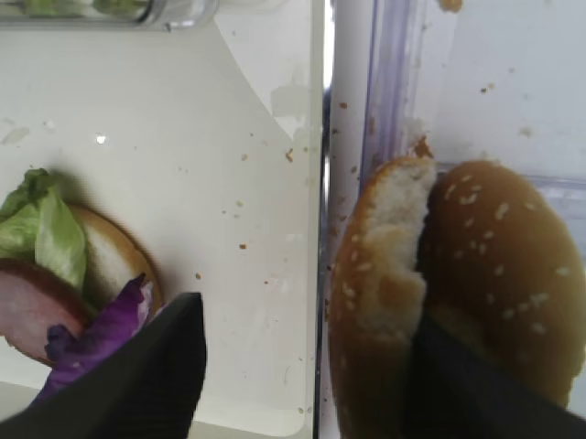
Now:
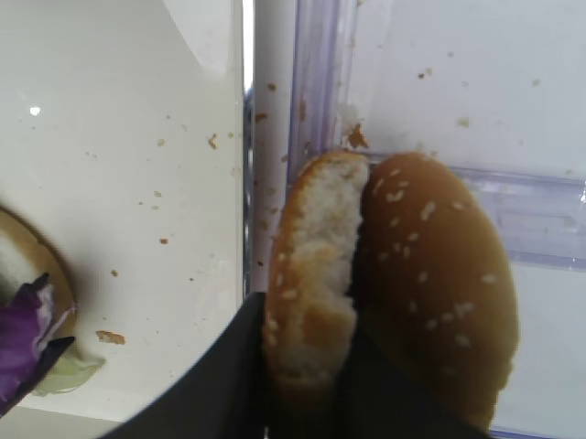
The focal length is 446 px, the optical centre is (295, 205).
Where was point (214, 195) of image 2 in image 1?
[290, 204]
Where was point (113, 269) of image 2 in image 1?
[197, 272]
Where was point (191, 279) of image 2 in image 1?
[266, 282]
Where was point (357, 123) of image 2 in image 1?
[423, 135]
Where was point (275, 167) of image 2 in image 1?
[344, 178]
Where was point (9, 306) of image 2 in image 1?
[115, 301]
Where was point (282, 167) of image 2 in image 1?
[351, 177]
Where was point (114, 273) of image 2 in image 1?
[198, 276]
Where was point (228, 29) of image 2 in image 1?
[307, 56]
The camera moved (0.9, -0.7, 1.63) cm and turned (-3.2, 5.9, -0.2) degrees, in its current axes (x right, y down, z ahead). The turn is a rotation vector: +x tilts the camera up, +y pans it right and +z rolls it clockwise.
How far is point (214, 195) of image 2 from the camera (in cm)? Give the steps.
Same point in image 1: (290, 204)
Lens distortion: small
Corrected for the turn = (290, 204) rotated by (3.2, -5.9, 0.2) degrees = (244, 179)
Disparity in x = 244 - 214 = 30 px
Pixels from centre = 244 - 295 = -51 px
Depth = (focal length * move right - pixels from centre * move ahead) / disparity = (446 * 0.9 - (-51) * 1.63) / 30 = (401.4 - (-83.13)) / 30 = 484.53 / 30 = 16.2 cm
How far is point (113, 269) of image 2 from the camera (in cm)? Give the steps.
Same point in image 1: (197, 272)
Lens distortion: small
Corrected for the turn = (197, 272) rotated by (3.2, -5.9, 0.2) degrees = (148, 248)
Disparity in x = 148 - 113 = 35 px
Pixels from centre = 148 - 295 = -147 px
Depth = (focal length * move right - pixels from centre * move ahead) / disparity = (446 * 0.9 - (-147) * 1.63) / 35 = (401.4 - (-239.61)) / 35 = 641.01 / 35 = 18.3 cm
